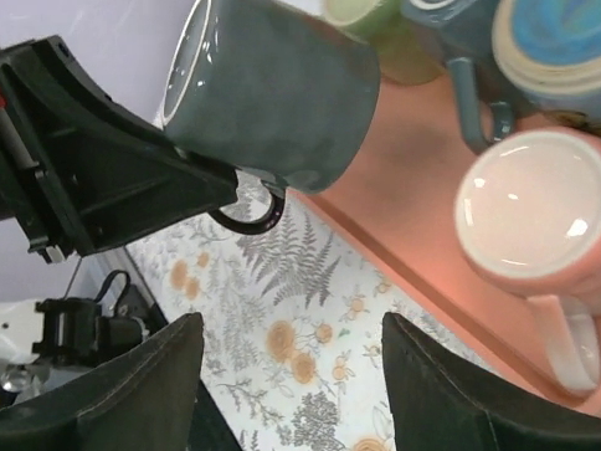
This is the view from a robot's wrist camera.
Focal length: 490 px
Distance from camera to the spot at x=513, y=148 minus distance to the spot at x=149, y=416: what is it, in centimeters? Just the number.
14.8
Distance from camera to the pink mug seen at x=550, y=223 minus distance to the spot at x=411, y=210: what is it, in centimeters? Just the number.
-16.3
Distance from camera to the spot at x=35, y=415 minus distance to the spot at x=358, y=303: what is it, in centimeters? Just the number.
-34.8
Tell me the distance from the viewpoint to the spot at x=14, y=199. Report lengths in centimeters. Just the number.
22.6
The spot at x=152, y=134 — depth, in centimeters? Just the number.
25.4
